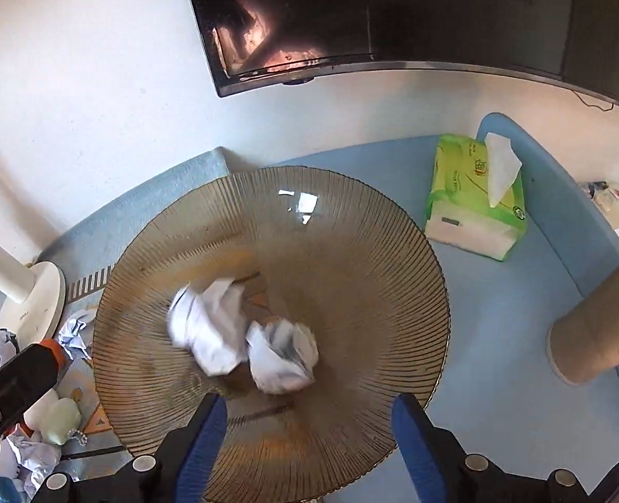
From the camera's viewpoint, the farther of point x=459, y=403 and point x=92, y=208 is point x=92, y=208.
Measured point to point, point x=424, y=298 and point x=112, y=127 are 358 millimeters apart.
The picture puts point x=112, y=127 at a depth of 296 millimeters.
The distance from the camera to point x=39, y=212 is 323 millimeters.
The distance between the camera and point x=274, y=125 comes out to 372 millimeters.
